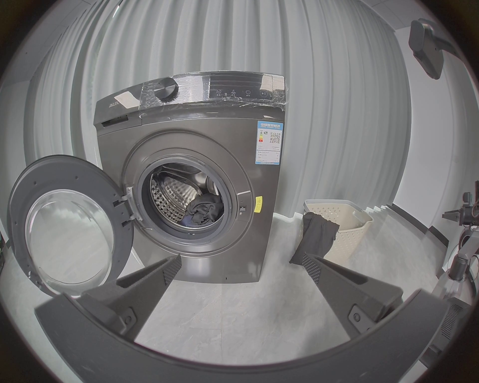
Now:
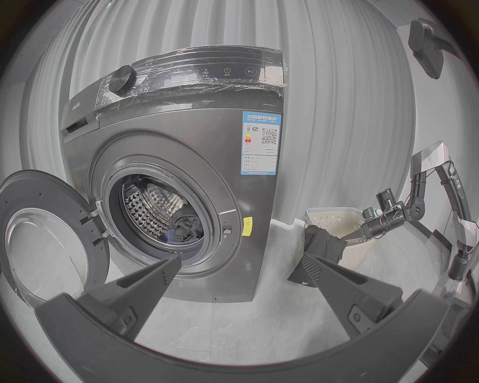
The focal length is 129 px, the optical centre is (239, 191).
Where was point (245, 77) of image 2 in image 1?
[260, 97]
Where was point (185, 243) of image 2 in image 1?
[202, 226]
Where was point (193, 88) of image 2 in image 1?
[224, 103]
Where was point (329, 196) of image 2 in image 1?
[327, 191]
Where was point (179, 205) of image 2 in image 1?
[192, 196]
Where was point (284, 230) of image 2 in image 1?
[285, 222]
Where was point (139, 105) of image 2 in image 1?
[181, 110]
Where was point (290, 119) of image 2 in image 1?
[290, 121]
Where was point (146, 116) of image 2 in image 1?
[187, 119]
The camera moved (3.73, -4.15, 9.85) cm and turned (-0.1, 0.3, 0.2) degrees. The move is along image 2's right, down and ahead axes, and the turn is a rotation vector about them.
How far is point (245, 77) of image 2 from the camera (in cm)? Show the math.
Match in image 1: (260, 97)
Lens distortion: too large to triangulate
Depth ≈ 16.3 cm
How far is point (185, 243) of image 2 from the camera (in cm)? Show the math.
Match in image 1: (202, 226)
Lens distortion: too large to triangulate
Depth ≈ 42.1 cm
